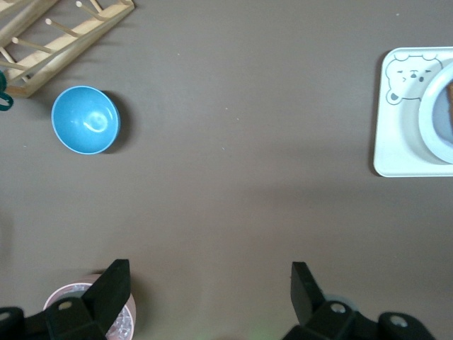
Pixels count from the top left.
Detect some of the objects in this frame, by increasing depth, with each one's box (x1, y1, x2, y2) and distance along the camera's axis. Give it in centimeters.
- green mug: [0, 71, 13, 111], 49.8 cm
- wooden dish rack: [0, 0, 134, 98], 57.2 cm
- blue bowl: [52, 86, 120, 154], 58.0 cm
- white plate: [419, 64, 453, 164], 58.9 cm
- white tray: [374, 47, 453, 177], 59.9 cm
- pink cup: [43, 274, 136, 340], 65.8 cm

